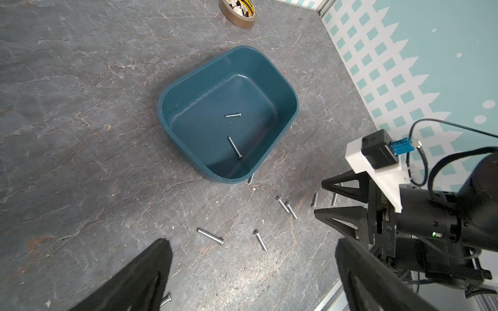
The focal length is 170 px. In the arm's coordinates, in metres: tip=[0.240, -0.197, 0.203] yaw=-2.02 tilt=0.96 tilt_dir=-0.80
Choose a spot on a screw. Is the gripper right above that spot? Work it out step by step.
Screw: pixel (256, 232)
Spot straight below the gripper: (194, 238)
Gap right in the picture ~ 0.098 m
Gap up in the picture ~ 0.006 m
Picture right, in the arm's axes = (cos(yaw), sin(yaw)) = (cos(-2.02), sin(-2.02)) = (-0.434, -0.901)
Picture up, in the arm's axes = (-sin(yaw), cos(yaw)) = (0.901, -0.434)
Move = gap right * picture right + gap up * picture up = 0.098 * (-0.434, -0.901) + 0.006 * (0.901, -0.434) = (-0.037, -0.091) m
New position = tip + move = (0.240, -0.197) + (-0.037, -0.091) = (0.203, -0.288) m
Distance to move = sqrt((-0.037)**2 + (-0.091)**2) = 0.098 m
Lined up (within 0.02 m)? 0.098 >= 0.02, so no
